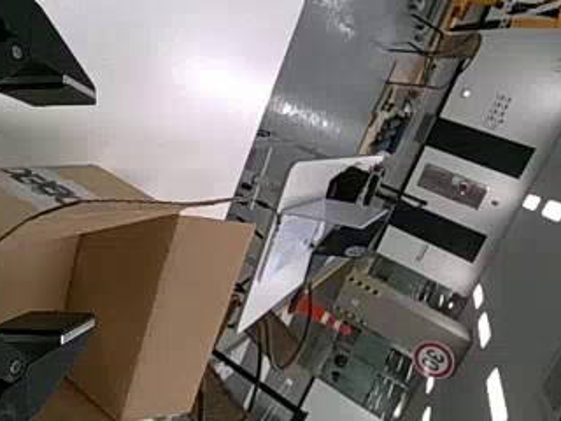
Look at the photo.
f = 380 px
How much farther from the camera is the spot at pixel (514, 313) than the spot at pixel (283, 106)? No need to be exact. 10 ft
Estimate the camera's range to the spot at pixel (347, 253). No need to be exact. 5 ft
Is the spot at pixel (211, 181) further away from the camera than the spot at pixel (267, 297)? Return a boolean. False
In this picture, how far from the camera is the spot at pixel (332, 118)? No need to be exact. 11 ft
